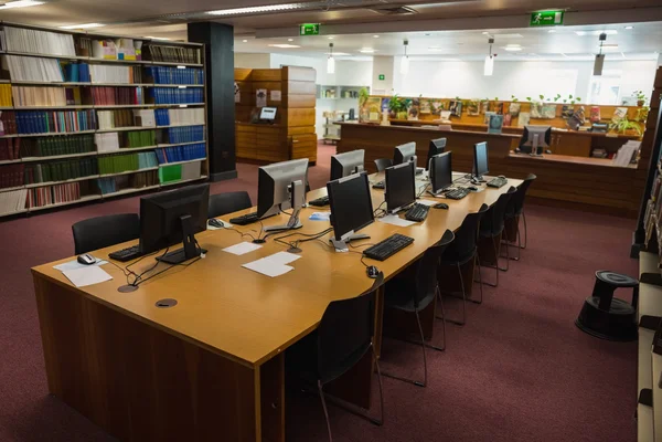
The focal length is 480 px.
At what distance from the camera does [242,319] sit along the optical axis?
7.04ft

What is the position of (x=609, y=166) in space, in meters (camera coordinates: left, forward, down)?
(-4.22, 7.30, -0.83)

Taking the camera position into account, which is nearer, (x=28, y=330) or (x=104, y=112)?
(x=28, y=330)

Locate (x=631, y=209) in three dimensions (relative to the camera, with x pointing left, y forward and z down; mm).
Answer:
(-4529, 7262, -175)

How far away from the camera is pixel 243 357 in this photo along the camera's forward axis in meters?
1.84

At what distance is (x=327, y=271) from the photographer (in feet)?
9.12

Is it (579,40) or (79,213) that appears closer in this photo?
(79,213)

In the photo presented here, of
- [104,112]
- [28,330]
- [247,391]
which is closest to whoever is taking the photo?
[247,391]

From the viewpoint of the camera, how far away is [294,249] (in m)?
3.13

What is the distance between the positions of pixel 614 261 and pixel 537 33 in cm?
481

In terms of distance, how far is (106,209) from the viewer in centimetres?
674

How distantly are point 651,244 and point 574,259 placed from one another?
0.86m

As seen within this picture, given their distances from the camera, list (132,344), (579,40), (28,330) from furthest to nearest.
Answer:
1. (579,40)
2. (28,330)
3. (132,344)

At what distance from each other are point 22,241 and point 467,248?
4.72 metres

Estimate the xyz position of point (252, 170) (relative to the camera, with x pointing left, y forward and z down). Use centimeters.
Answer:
(167, 1019, -106)

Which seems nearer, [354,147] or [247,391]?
[247,391]

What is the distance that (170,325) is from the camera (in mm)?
2068

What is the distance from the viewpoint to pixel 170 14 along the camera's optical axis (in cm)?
790

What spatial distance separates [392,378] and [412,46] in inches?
381

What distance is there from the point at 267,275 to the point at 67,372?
1.20 m

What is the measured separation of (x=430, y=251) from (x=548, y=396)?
116 centimetres

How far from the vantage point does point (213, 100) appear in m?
8.45

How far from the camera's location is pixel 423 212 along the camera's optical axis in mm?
4102
